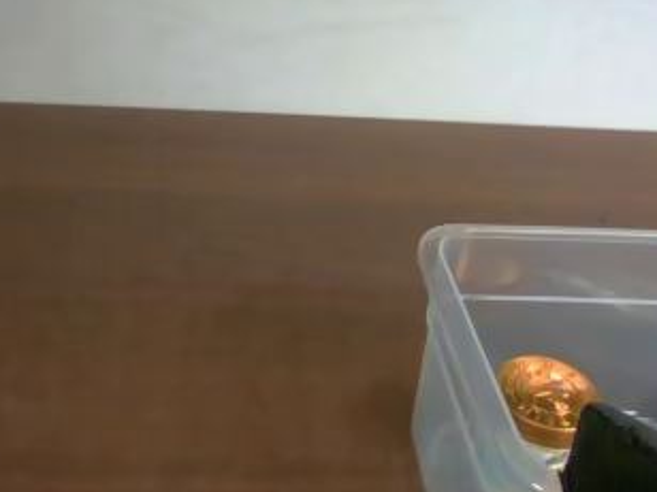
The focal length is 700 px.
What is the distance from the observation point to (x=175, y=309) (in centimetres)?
37.7

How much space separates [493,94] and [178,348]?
397mm

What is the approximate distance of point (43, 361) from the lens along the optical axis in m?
0.33

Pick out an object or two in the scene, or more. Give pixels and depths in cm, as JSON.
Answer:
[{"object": "container", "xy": [463, 373], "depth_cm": 23.1}]

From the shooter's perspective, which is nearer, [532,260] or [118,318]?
[532,260]

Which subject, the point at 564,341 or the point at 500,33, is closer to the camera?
the point at 564,341

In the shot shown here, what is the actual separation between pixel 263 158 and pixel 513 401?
1.009 feet

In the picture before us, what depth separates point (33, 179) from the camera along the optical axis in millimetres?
474

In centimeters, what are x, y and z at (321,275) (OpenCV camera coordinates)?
(-0.6, 1.7, 41.9)

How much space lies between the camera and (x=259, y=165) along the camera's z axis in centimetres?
52.8

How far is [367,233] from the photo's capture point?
0.46 metres

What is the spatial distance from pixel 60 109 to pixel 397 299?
351 mm

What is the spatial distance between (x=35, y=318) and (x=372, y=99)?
0.36m

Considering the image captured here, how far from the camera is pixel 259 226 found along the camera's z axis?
45.7cm

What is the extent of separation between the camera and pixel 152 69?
57.8 centimetres

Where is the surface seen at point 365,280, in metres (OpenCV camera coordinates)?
(0.021, 0.020, 0.420)

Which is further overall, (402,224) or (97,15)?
(97,15)

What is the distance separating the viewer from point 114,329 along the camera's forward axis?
0.36m
